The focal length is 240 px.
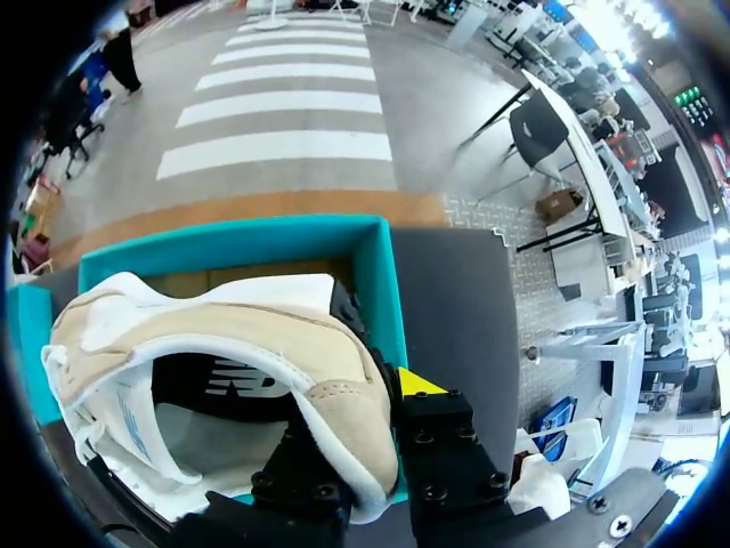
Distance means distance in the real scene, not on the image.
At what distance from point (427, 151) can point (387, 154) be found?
0.995ft

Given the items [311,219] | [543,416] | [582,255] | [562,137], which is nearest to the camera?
[311,219]

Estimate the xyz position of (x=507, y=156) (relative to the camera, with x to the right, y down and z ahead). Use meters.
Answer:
(1.094, -1.079, 1.685)

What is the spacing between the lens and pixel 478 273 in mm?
413

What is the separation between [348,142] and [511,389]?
1.420 metres

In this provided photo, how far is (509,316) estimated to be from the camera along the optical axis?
1.392ft

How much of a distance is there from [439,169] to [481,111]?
1108 mm

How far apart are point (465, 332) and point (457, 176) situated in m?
1.381

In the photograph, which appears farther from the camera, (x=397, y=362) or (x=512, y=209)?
(x=512, y=209)

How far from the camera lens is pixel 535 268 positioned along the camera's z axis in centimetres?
156.0

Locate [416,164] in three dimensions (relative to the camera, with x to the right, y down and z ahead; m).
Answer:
(0.222, -0.723, 1.367)

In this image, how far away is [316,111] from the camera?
4.000 feet

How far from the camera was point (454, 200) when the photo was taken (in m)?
1.408

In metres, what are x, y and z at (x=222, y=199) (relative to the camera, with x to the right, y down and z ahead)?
(-0.801, -0.414, 0.975)

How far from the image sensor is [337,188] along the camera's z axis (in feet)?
3.874

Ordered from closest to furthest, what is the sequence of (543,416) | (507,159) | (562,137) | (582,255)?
(562,137)
(543,416)
(582,255)
(507,159)

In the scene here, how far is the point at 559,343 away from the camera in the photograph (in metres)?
1.226

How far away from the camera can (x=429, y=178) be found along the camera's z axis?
54.17 inches

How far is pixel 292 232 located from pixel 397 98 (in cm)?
182.2

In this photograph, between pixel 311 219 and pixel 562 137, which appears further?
pixel 562 137

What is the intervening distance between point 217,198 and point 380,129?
1.063 meters

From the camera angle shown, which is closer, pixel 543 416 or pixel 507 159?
pixel 543 416

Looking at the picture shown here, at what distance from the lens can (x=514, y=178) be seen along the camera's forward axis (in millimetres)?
1660
